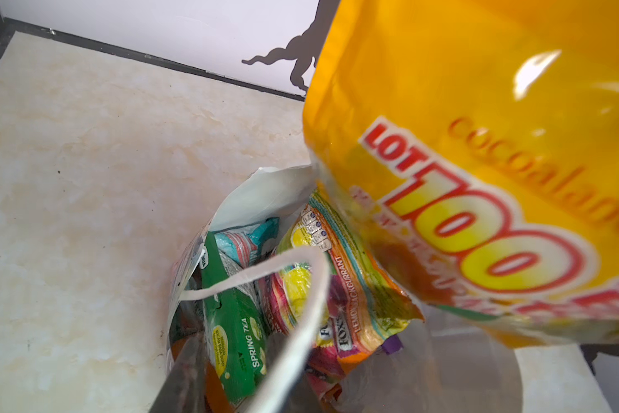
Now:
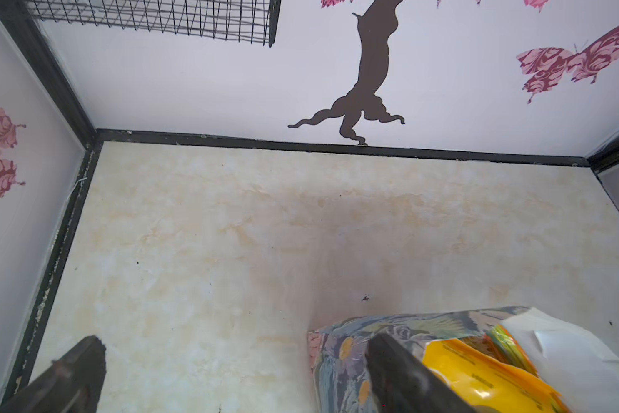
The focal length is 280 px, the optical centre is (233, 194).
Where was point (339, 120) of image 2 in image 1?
[291, 64]
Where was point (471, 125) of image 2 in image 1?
hidden
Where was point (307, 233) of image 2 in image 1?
[258, 163]
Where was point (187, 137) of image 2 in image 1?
[129, 51]
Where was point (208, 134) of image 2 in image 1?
[153, 54]
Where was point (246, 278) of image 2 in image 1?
[195, 199]
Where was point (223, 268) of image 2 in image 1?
[169, 188]
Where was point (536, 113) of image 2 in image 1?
hidden
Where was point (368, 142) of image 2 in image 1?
hidden
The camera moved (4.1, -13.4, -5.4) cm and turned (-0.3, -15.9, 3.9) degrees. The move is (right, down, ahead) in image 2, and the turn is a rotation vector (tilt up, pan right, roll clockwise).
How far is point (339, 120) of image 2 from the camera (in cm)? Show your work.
Same point in image 1: (291, 64)
Lens distortion: small, but non-square pixels can throw off triangulation
Depth: about 61.6 cm
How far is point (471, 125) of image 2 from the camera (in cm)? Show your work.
Same point in image 1: hidden, so can't triangulate
Depth: about 61.5 cm
